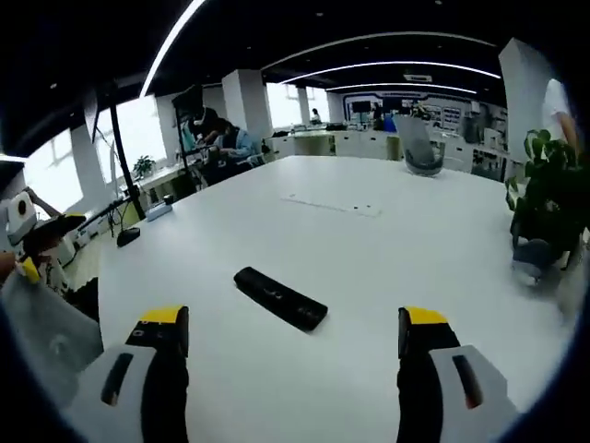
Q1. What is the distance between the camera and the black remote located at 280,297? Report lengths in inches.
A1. 9.4 in

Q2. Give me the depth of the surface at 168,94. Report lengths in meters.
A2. 2.856 m

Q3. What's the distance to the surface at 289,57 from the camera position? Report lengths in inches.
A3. 118.0 in

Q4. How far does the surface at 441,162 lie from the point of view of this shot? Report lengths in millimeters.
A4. 610 mm

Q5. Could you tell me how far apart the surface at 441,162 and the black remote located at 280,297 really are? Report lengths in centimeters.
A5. 80.8 cm

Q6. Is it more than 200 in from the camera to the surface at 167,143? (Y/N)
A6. N

